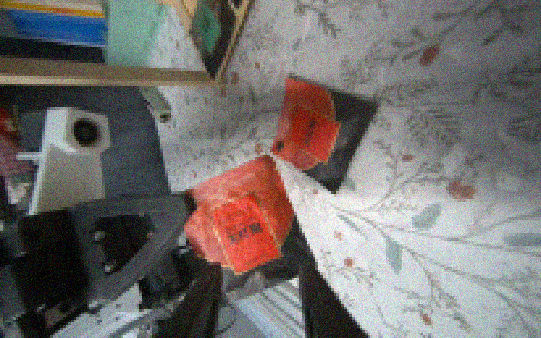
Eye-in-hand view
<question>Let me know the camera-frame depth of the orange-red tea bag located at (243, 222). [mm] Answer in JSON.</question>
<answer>{"result_mm": 125}</answer>
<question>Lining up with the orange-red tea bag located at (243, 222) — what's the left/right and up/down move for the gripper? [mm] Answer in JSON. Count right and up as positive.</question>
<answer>{"right_mm": -13, "up_mm": 0}</answer>
